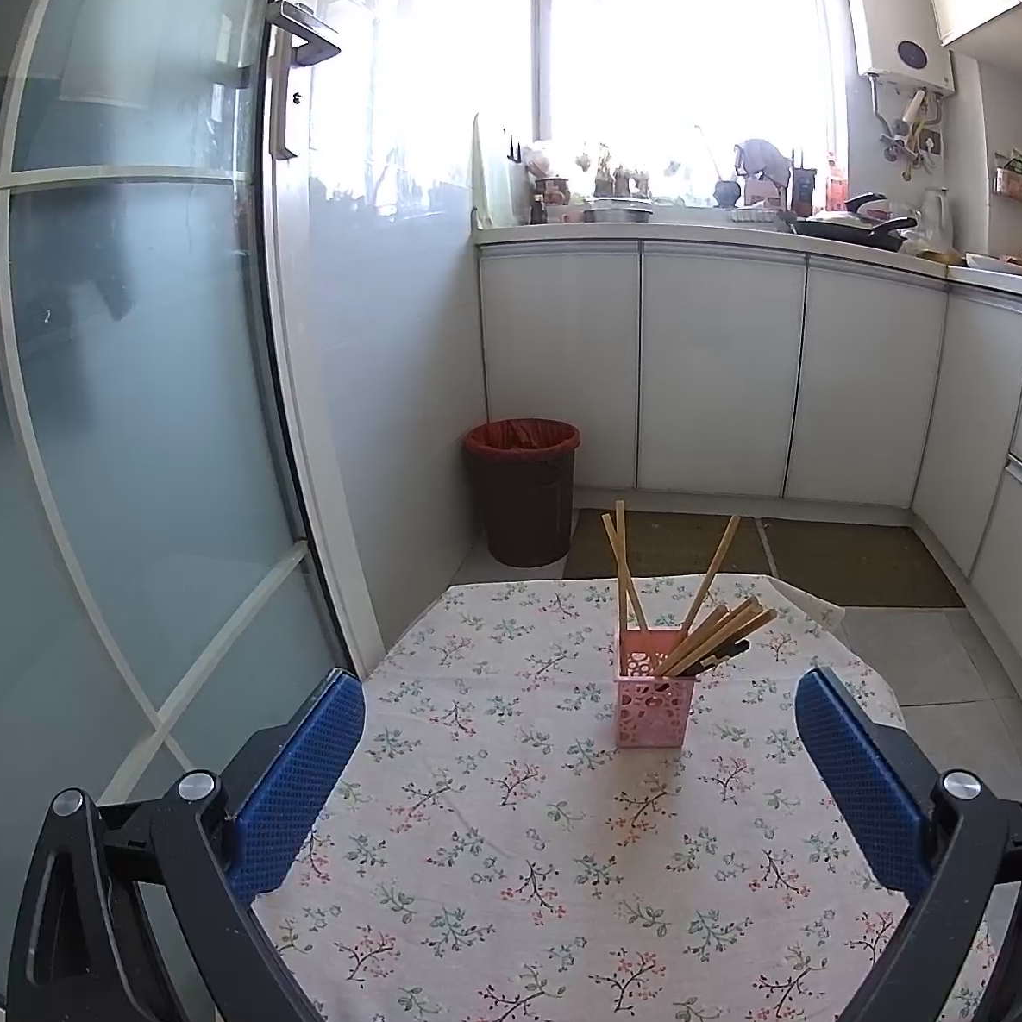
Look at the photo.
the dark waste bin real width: 22.8 cm
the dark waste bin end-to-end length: 37.0 cm
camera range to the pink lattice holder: 47.0 cm
